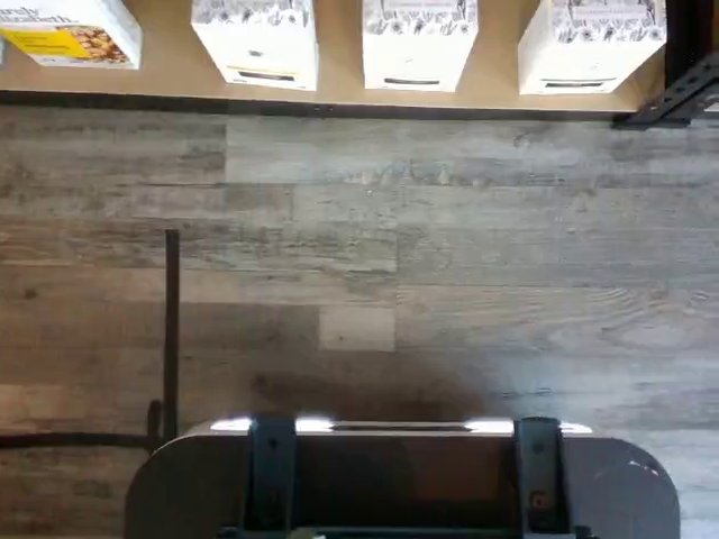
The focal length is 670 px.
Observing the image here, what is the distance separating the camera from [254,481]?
587 mm

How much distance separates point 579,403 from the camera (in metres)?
0.946

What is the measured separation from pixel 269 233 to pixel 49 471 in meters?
0.445

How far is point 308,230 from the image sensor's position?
0.962 m

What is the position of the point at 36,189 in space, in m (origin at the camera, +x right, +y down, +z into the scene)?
(-0.471, -0.131, 0.965)

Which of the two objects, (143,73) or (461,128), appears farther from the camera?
(461,128)

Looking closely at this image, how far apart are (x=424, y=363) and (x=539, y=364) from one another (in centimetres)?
16.2

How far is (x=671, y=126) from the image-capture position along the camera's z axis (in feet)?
3.166

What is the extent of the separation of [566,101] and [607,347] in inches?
13.46

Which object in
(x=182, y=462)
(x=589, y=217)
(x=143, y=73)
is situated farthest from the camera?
(x=589, y=217)

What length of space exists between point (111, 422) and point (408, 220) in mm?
500

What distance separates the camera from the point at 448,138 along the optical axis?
97.1 cm

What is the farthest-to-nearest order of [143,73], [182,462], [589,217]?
[589,217], [143,73], [182,462]

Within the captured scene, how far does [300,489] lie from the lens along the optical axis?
611 mm

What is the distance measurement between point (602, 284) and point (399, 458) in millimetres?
482

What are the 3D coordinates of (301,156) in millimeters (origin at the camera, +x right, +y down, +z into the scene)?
(-96, -179, 969)

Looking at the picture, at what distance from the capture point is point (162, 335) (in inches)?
37.50

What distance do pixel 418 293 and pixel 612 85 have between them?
36.8 cm

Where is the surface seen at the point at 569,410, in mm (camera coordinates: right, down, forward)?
(278, 179, 945)

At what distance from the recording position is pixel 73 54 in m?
0.851

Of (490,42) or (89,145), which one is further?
(89,145)

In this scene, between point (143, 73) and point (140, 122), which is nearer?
point (143, 73)

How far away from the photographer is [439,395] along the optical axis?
0.945m
